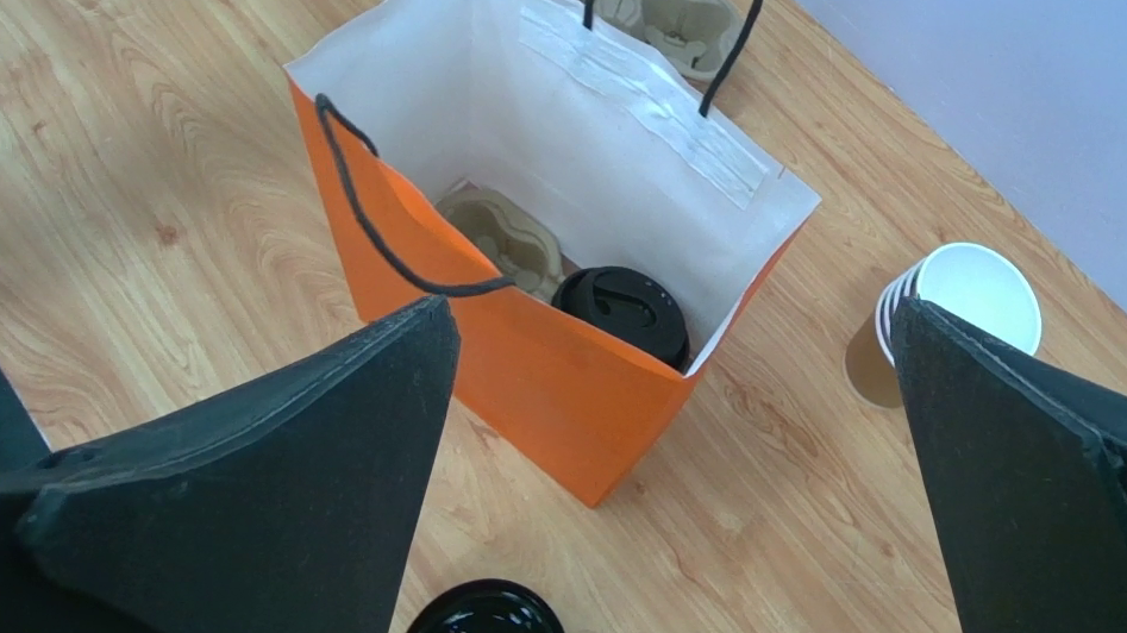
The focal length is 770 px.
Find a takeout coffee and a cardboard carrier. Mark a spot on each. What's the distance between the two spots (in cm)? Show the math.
Takeout coffee: at (621, 313), depth ≈ 45.2 cm
Cardboard carrier: at (499, 236), depth ≈ 54.2 cm
Offset in the image plane ≈ 10.3 cm
Depth offset = 54.2 - 45.2 = 9.0 cm
Straight-line distance = √(offset in the image plane² + depth offset²) = √(10.3² + 9.0²) = 13.7 cm
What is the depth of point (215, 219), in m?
0.55
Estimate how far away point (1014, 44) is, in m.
0.64
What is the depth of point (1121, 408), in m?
0.09
